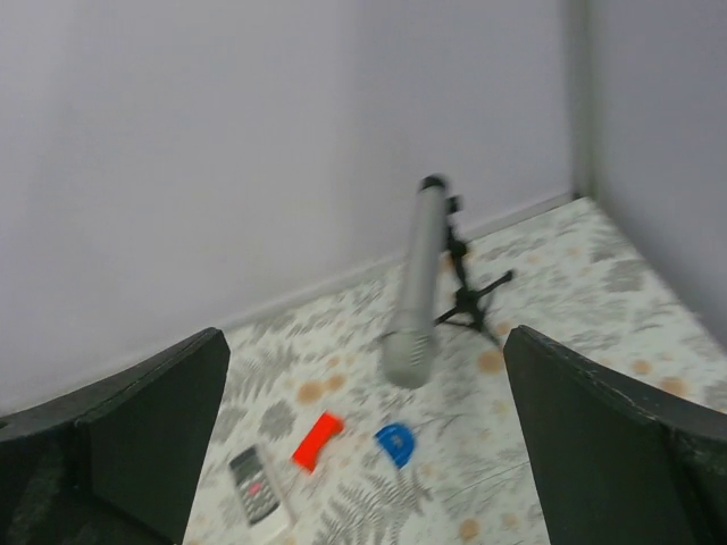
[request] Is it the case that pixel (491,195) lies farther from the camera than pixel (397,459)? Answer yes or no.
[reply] Yes
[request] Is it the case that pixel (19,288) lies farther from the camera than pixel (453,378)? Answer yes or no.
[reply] Yes
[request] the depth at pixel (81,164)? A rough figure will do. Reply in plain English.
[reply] Looks like 655 mm.
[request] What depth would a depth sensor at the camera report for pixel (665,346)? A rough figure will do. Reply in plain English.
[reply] That's 576 mm.
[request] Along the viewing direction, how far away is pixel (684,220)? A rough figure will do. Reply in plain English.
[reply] 587 mm.
